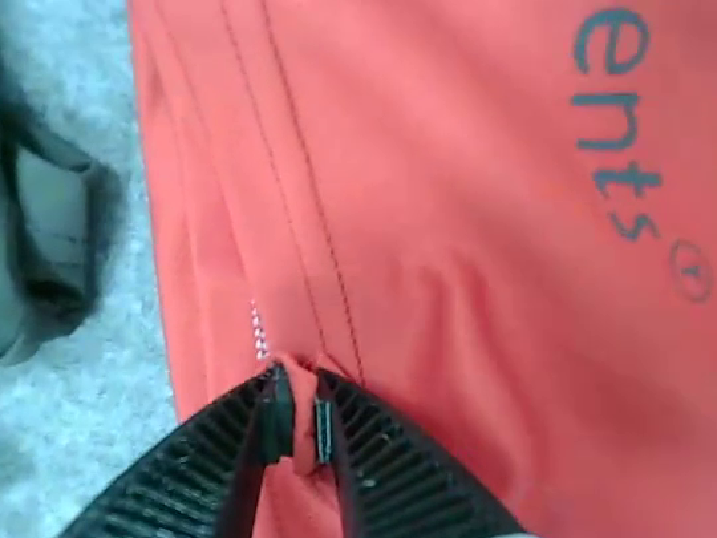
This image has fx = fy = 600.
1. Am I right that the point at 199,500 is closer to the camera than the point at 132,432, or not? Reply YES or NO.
YES
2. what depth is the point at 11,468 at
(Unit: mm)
131 millimeters
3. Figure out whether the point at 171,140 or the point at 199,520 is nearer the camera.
The point at 199,520
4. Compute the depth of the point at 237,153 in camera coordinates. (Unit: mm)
113 millimeters
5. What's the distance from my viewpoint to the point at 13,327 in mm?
106 millimeters
